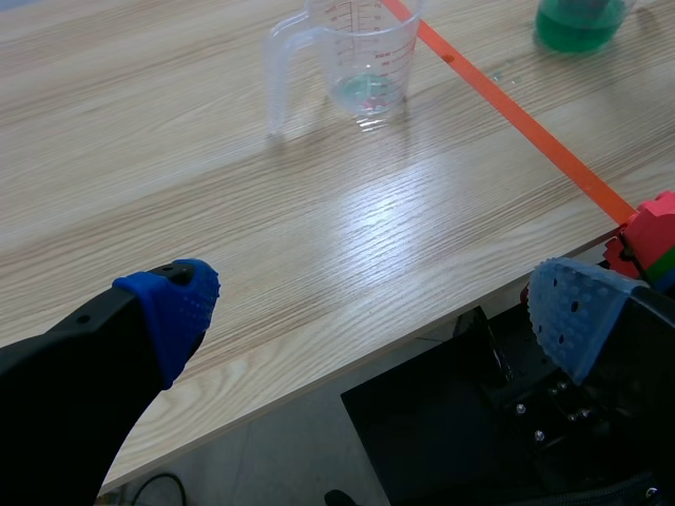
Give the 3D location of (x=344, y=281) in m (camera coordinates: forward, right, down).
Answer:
(0.290, 0.002, 0.015)

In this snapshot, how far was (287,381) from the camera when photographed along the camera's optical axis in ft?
0.847

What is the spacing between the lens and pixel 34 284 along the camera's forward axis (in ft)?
1.002

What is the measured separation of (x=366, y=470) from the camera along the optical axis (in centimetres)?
84.2

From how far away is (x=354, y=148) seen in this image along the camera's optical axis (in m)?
0.354

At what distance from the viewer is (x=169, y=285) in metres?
0.091

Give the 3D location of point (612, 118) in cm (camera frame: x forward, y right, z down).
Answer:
(35.2, 23.2, -12.2)

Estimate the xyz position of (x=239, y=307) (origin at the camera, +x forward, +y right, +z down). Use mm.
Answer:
(286, -69, 32)

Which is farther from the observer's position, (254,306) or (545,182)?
(545,182)

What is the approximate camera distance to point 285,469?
852 millimetres

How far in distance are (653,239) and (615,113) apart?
0.473 feet

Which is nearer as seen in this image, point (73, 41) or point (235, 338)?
point (235, 338)

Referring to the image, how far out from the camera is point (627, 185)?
1.036 ft

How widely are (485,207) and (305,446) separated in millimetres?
730

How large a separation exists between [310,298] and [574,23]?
348mm

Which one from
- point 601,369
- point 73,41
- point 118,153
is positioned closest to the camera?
point 601,369

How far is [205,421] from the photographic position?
24.9 centimetres

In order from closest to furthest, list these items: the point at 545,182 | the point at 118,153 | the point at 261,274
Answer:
the point at 261,274, the point at 545,182, the point at 118,153

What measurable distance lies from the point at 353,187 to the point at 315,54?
0.604 feet

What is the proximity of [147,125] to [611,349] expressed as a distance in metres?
0.409

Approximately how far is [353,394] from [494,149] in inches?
11.88

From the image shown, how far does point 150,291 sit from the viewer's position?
0.086 meters
